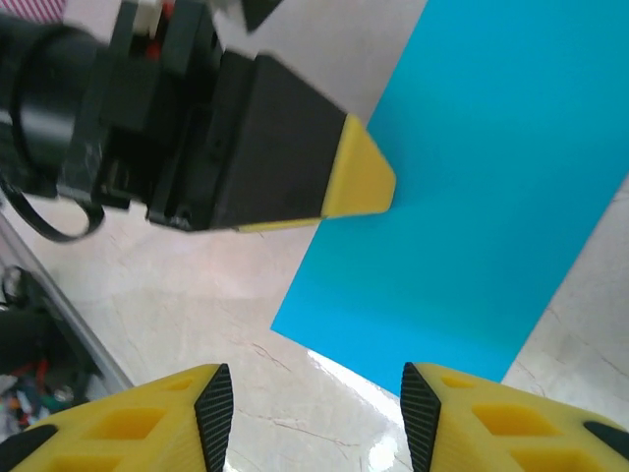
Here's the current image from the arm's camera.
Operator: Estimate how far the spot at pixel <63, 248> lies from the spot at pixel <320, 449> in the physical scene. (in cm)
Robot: 35.4 centimetres
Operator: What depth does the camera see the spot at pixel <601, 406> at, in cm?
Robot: 13.7 centimetres
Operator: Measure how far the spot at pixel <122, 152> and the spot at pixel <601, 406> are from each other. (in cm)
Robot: 18.1 centimetres
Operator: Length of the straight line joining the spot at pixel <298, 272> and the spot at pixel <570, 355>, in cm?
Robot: 13.4 centimetres
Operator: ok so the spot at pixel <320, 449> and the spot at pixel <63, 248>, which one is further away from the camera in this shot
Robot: the spot at pixel <63, 248>
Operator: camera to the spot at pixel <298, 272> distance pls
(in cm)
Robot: 22.4 centimetres
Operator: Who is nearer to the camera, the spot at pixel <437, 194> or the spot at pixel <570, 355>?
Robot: the spot at pixel <570, 355>
